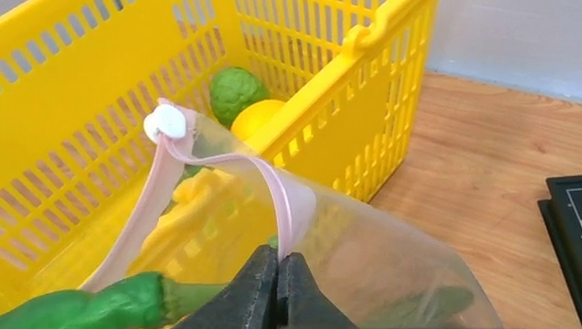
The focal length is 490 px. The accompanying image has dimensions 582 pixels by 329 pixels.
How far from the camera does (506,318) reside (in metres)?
0.420

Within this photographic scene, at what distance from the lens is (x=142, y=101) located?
0.567 meters

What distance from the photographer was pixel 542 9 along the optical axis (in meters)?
0.554

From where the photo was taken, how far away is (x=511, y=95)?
1.982 ft

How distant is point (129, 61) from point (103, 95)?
0.047m

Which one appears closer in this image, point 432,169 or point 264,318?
point 264,318

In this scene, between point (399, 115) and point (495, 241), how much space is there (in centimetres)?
15.8

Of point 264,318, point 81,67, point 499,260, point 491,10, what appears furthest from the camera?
point 491,10

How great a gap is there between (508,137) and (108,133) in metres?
0.455

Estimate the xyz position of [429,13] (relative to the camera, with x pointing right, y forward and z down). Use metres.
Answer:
(0.111, 0.396, -0.120)

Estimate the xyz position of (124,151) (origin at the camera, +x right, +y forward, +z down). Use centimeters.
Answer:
(-19.2, 56.8, -1.4)

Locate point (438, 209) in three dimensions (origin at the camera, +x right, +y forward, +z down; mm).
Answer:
(156, 509, 48)

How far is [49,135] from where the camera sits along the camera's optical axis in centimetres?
49.4

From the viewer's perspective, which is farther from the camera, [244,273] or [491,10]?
[491,10]

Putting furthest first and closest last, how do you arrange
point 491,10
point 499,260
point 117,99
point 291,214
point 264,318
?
point 491,10 > point 117,99 > point 499,260 > point 291,214 > point 264,318

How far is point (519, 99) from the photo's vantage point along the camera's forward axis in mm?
600

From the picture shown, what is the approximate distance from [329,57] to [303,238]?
1.410 feet

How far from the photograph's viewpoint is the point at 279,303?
104 mm

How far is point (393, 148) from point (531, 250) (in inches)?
6.56

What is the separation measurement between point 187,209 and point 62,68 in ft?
1.060

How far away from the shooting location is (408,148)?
572 millimetres

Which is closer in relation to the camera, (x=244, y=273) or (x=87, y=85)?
(x=244, y=273)

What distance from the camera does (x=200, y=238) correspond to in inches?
9.94
